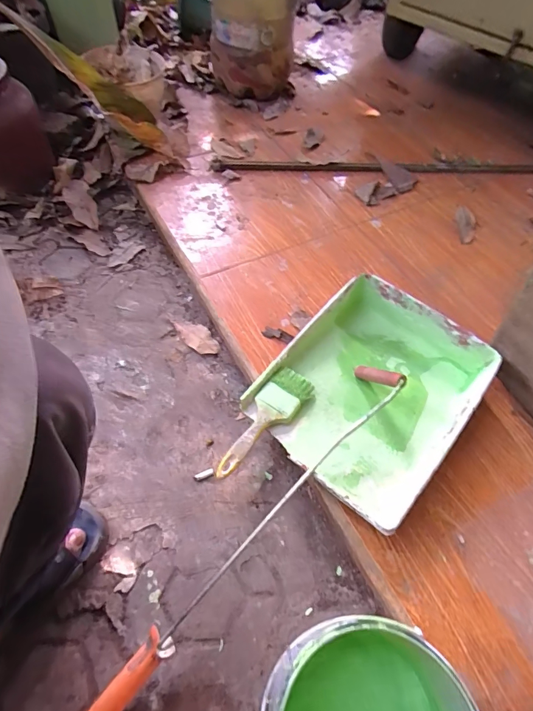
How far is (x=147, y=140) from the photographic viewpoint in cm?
100.8

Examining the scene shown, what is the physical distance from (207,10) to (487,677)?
179.4cm

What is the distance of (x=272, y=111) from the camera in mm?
1203

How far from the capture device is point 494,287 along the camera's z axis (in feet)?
2.79

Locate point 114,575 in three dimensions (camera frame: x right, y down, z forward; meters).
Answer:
(-0.205, 0.297, 0.538)

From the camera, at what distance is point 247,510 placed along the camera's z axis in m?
0.60

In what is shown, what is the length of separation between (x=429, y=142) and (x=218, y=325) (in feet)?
2.78

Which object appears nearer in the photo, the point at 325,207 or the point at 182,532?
the point at 182,532

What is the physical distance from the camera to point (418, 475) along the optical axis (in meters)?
0.56

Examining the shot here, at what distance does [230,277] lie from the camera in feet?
2.67

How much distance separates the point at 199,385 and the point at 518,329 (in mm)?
539

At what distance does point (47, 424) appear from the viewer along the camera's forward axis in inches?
9.68

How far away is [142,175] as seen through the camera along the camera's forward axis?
3.266 ft

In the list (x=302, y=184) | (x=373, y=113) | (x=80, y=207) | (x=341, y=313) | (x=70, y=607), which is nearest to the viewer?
(x=70, y=607)

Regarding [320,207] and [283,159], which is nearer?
[320,207]

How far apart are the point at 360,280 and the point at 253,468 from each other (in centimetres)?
38.7

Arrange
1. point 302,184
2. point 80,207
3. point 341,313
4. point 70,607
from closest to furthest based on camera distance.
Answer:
1. point 70,607
2. point 341,313
3. point 80,207
4. point 302,184

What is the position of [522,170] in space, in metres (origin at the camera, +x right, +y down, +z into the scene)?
(0.713, -0.513, 1.108)

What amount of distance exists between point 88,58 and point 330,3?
3.904 ft

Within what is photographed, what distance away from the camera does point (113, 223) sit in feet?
3.12

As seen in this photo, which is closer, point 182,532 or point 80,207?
point 182,532

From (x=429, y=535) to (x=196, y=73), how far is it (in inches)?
56.52

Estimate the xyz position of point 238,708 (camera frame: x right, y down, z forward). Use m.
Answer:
(-0.033, 0.421, 0.476)
